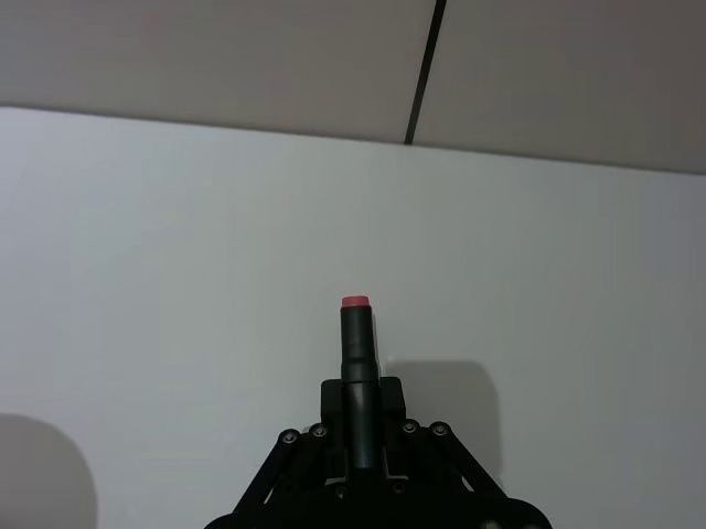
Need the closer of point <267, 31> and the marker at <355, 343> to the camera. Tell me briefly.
The marker at <355, 343> sits closer.
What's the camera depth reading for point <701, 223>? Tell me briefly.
Around 9.5 inches.
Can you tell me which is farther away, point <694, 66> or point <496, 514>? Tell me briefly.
That's point <694, 66>.
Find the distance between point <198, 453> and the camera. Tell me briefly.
Estimated at 7.2 inches.
